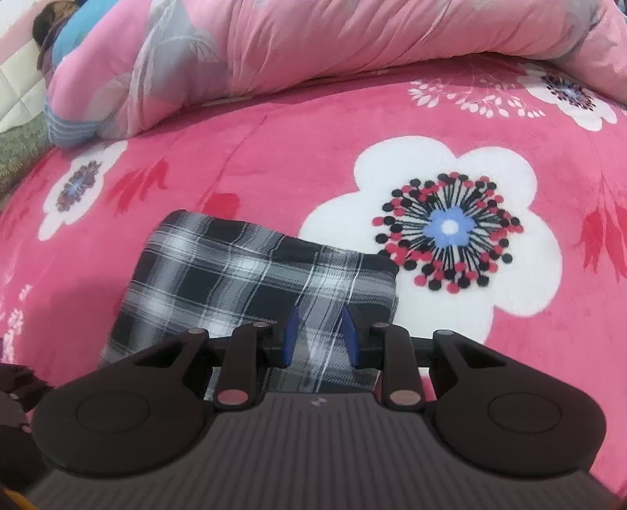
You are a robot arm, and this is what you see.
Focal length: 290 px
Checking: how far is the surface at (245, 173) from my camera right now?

about 30.1 cm

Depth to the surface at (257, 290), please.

about 19.1 cm

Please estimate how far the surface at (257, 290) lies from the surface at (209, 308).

about 3.6 cm

